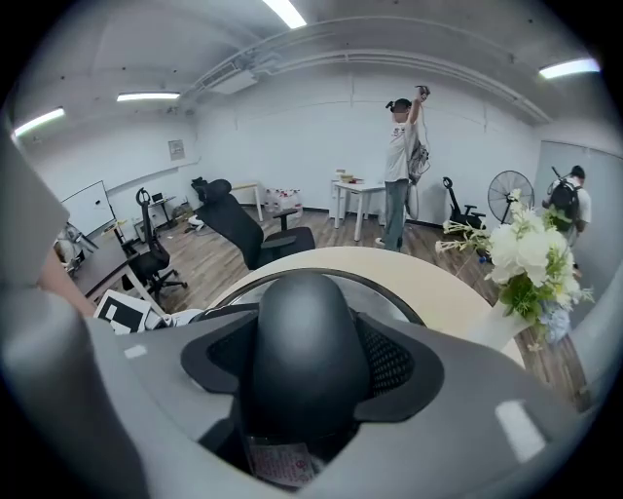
(1) What distance is the surface at <351, 159> from the camera at?
Solution: 7.9 ft
(2) Depth difference? the surface at <441, 237> vs. the surface at <422, 151>.
Solution: 3.3 ft
(3) For this photo, is the surface at <312, 218> or the surface at <252, 203> closer to the camera?
Solution: the surface at <312, 218>
(4) the surface at <344, 148> or the surface at <267, 199> nearer to camera
Solution: the surface at <344, 148>
